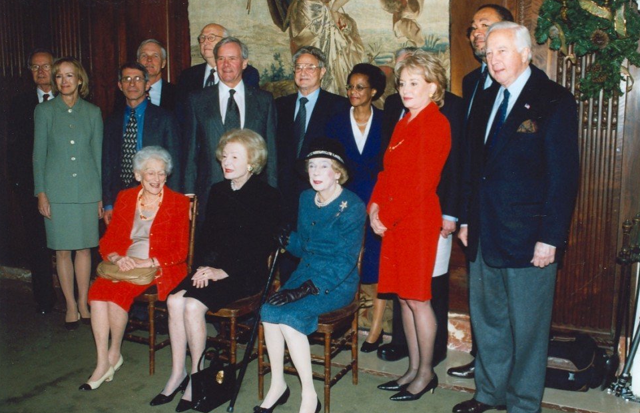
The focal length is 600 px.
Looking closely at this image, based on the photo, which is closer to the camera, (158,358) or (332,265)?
(332,265)

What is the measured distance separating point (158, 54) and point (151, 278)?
208 cm

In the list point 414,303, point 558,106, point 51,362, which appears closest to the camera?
point 558,106

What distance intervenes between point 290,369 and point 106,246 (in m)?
1.52

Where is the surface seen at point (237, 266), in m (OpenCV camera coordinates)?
(-0.51, 0.38, 3.76)

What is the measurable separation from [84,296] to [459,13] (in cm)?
373

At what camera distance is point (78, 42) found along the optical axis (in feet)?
19.3

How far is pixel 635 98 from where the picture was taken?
3909mm

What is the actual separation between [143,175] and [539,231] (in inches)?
98.0

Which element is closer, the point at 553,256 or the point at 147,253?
the point at 553,256

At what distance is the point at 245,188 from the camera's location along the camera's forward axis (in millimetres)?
3815

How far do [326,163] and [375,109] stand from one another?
946 mm

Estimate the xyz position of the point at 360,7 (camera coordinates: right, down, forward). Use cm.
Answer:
(32, -155, 468)

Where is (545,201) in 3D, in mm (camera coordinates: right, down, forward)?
(1135, -25, 3024)

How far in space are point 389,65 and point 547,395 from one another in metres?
2.57

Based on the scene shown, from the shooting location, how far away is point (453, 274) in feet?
15.1

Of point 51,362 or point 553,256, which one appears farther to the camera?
point 51,362

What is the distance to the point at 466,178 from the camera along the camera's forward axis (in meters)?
3.42

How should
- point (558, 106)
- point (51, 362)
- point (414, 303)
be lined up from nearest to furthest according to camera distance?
1. point (558, 106)
2. point (414, 303)
3. point (51, 362)

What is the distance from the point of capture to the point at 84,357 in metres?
4.38

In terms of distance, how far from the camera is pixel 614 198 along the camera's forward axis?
4050mm

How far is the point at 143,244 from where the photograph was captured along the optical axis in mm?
4025

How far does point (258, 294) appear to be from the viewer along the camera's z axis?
3.87m
